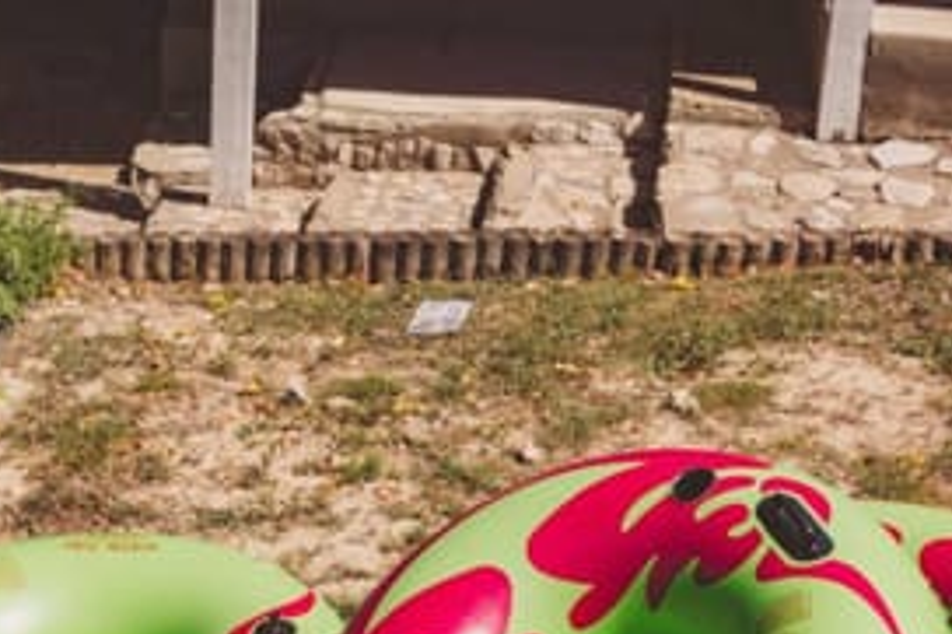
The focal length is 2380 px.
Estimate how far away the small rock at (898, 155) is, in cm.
1187.5
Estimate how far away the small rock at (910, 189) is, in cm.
1151.6
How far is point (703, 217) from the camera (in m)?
11.21
